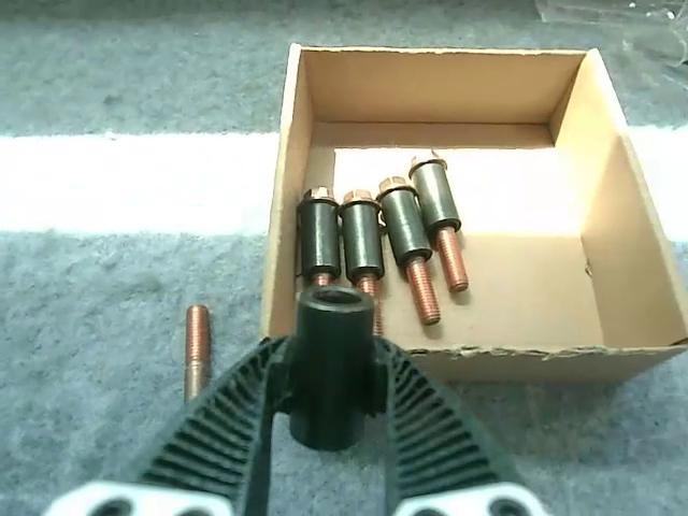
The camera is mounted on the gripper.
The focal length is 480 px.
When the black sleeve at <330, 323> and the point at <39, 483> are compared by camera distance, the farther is the point at <39, 483>.
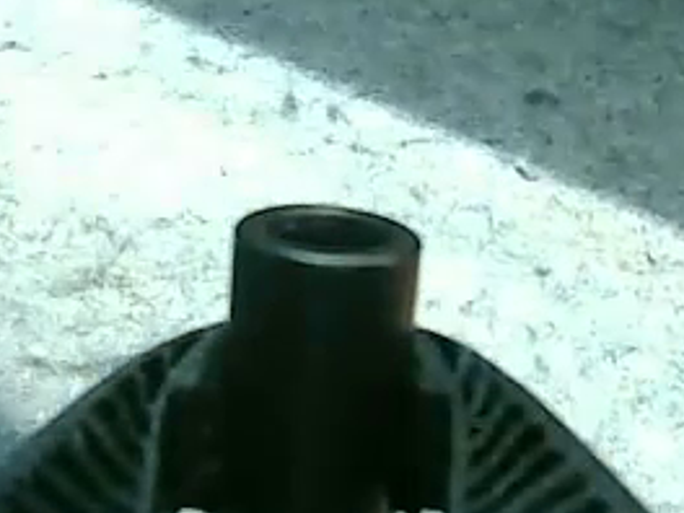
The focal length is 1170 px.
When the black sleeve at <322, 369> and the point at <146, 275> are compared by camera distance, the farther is the point at <146, 275>.
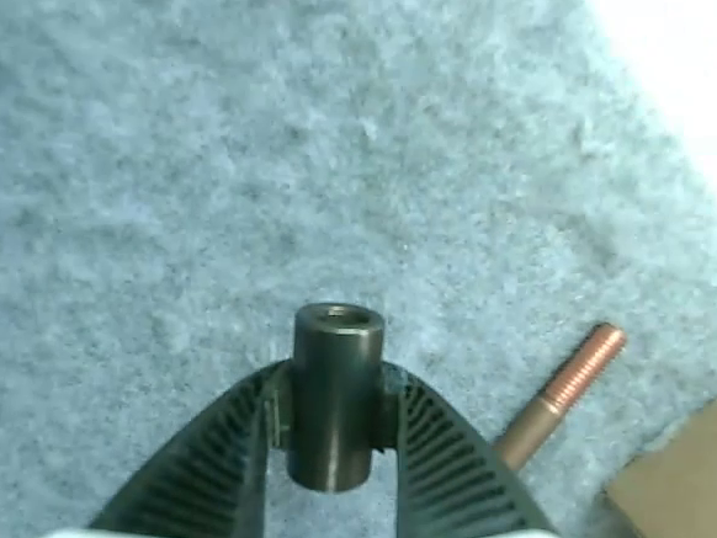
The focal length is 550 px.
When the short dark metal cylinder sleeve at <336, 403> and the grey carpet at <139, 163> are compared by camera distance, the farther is the grey carpet.
